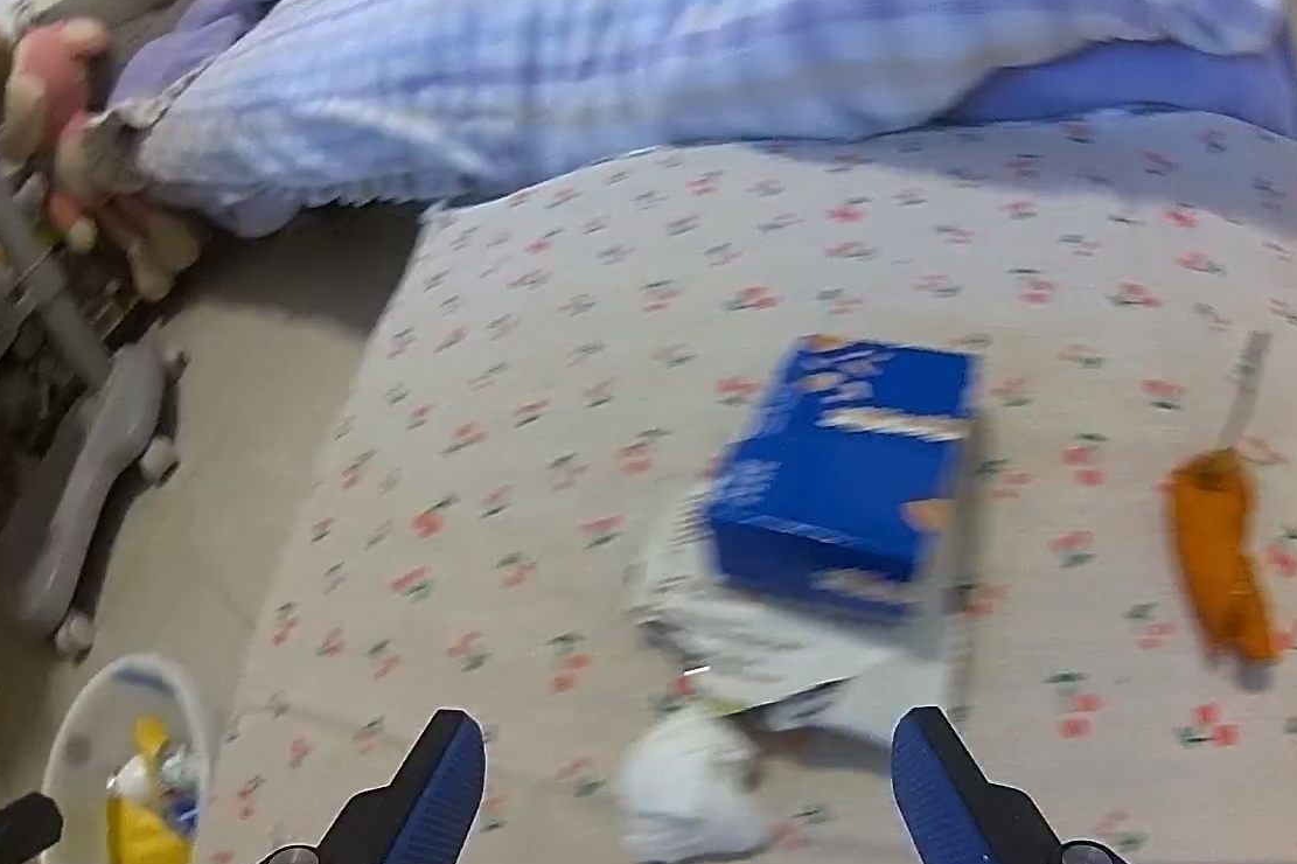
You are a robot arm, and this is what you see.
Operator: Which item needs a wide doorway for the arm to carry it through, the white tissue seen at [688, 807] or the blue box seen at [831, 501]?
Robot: the blue box
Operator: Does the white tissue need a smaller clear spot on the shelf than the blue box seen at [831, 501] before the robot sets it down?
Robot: yes
